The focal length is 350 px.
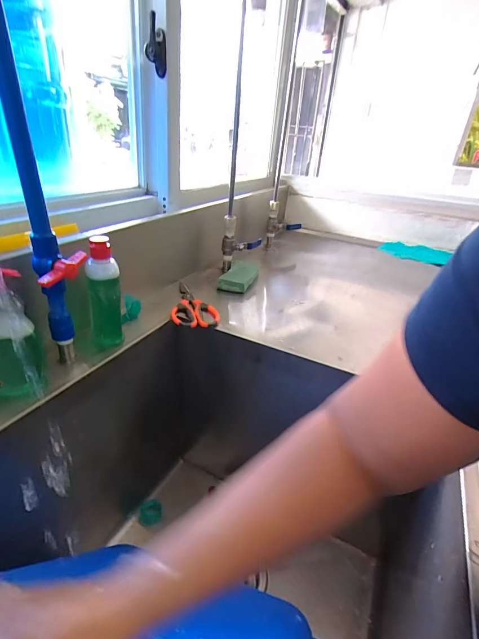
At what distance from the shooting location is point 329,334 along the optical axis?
619 millimetres

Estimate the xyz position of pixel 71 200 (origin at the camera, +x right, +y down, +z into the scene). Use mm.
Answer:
(-295, -210, 613)

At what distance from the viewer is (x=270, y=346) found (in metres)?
0.579

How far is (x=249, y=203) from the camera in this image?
40.56 inches

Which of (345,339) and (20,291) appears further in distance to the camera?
(345,339)

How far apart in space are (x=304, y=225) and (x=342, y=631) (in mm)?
1089

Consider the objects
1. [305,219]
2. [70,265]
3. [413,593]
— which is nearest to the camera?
[70,265]

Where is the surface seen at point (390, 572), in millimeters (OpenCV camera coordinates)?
(274, 461, 634)

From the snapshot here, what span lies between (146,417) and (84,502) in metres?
0.205

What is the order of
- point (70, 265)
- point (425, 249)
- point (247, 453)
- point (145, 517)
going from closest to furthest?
point (70, 265), point (145, 517), point (247, 453), point (425, 249)

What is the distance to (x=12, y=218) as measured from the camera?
0.504m

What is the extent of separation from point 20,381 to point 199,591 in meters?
0.309

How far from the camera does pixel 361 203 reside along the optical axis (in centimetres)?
116.2

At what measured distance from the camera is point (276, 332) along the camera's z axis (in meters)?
0.615

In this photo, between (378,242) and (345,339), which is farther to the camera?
(378,242)

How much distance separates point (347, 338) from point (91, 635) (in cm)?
51.5

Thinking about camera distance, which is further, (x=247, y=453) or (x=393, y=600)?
(x=247, y=453)

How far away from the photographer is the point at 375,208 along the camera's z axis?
114.8cm

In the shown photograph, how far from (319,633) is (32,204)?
0.764 metres

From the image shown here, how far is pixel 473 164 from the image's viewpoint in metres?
1.674

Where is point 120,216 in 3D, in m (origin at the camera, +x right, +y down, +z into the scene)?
(-0.239, -0.206, 0.699)

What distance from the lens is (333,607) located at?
0.596 m

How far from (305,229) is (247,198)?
1.108 feet
